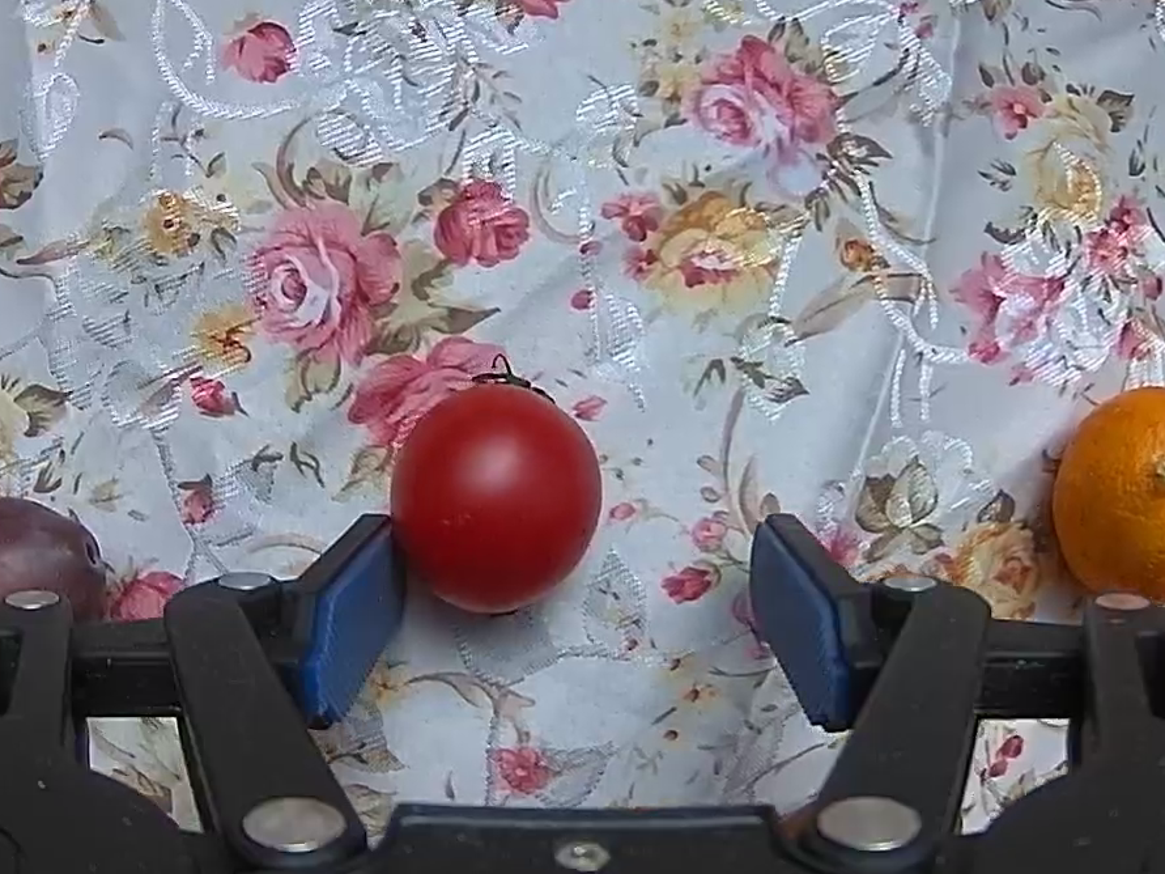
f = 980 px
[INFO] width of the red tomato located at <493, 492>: 0.032 m.
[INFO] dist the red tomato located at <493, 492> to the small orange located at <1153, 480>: 0.115 m.
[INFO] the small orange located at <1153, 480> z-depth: 0.151 m.
